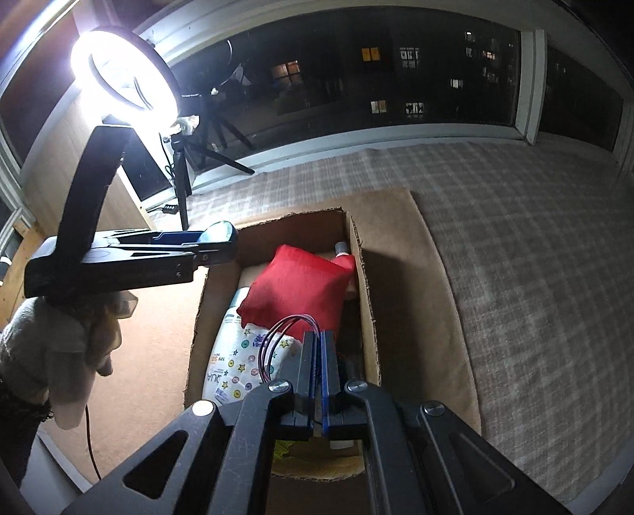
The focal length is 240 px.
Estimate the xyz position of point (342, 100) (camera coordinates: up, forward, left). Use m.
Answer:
(0.348, 0.391, -0.050)

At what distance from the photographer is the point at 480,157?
0.348m

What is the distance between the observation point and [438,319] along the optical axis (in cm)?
22.4

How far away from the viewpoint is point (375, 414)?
6.1 cm

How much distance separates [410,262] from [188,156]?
514 mm

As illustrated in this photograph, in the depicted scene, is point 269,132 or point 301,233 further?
point 269,132

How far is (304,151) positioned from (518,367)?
1.666ft

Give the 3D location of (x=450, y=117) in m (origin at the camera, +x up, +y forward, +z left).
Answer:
(0.344, 0.387, -0.289)

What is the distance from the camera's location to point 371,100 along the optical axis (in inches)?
15.16

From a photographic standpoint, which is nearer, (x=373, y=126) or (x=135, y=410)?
(x=135, y=410)

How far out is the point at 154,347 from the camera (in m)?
0.295

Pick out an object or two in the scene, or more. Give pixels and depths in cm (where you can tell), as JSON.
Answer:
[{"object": "bright ring light", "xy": [122, 76]}, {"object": "plaid cloth", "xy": [515, 237], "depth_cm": 24.6}, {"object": "red pouch", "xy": [298, 285], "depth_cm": 22.6}, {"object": "box", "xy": [365, 285], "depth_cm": 20.3}, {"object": "star-printed packet", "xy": [250, 365], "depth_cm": 20.7}]

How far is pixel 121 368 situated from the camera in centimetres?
28.8

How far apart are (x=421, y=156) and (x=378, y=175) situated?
0.341ft

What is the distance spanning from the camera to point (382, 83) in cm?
35.3

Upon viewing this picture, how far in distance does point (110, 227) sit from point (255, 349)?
53.4 centimetres

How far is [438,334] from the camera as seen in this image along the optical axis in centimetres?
21.6

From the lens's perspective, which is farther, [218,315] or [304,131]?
[304,131]
